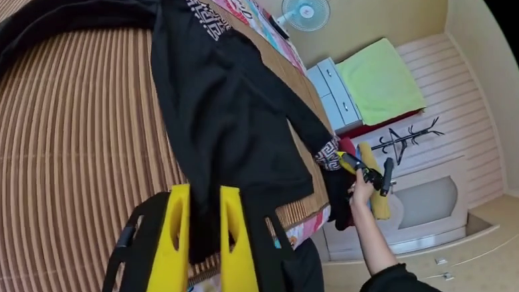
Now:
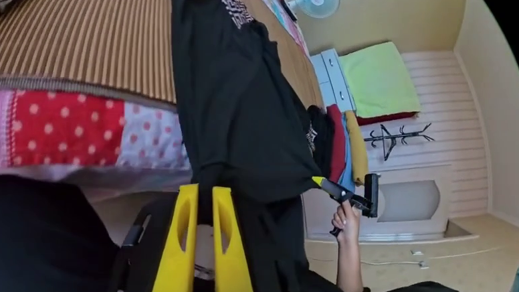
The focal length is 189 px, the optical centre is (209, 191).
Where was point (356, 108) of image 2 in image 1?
[361, 117]
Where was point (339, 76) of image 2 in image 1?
[339, 85]
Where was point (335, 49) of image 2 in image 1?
[331, 58]
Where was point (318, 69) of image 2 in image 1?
[316, 82]
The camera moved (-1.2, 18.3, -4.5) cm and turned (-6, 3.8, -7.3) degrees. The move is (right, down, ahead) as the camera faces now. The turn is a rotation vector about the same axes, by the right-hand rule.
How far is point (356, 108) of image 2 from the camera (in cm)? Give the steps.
Match in image 1: (361, 117)
Lens distortion: too large to triangulate
Depth ≈ 165.2 cm
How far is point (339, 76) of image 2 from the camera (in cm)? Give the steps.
Match in image 1: (339, 85)
Lens distortion: too large to triangulate
Depth ≈ 163.9 cm
